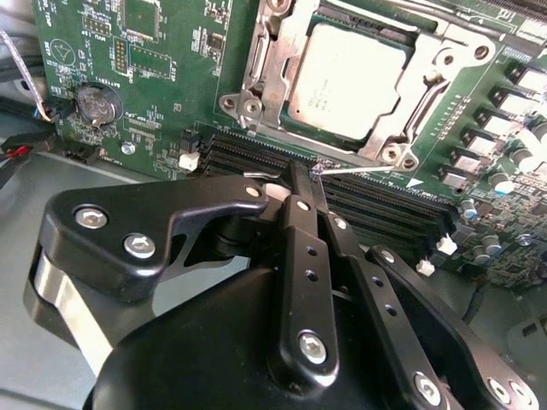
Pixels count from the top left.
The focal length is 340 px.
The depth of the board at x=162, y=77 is 16.3 cm.
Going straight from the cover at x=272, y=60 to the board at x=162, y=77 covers 5.7 cm.
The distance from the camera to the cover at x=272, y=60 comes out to 14.2 cm.
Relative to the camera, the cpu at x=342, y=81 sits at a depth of 14.1 cm.
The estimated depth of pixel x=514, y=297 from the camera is 21.5 cm.
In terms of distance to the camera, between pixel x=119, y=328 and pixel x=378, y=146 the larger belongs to pixel x=378, y=146.
